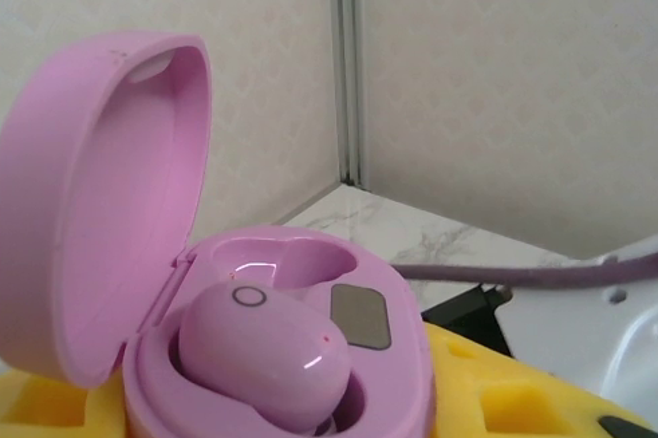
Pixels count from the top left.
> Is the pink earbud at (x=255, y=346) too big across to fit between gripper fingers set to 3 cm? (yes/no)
no
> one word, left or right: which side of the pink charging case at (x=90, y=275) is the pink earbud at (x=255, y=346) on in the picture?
right
